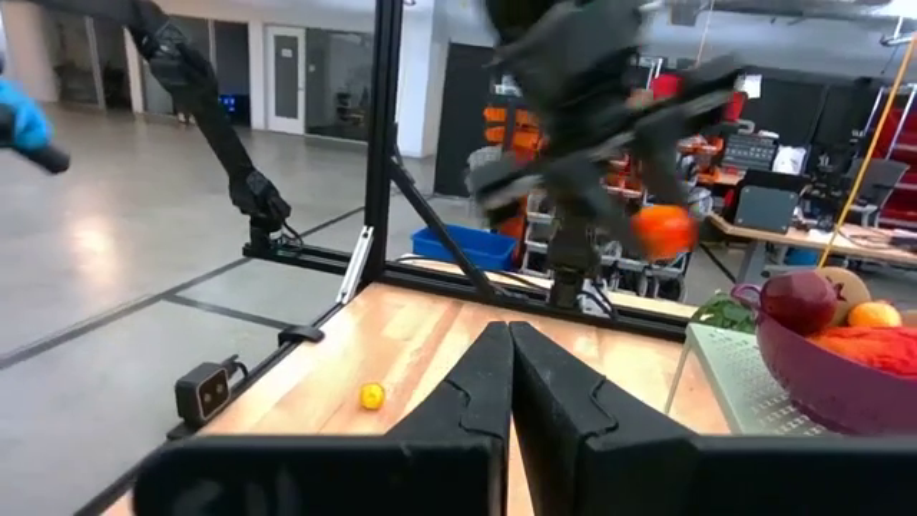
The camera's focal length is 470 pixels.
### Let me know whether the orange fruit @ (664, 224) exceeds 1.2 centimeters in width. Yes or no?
yes

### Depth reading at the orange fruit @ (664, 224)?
About 26.8 centimeters from the camera.

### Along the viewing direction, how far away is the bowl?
30.0 centimeters or so.

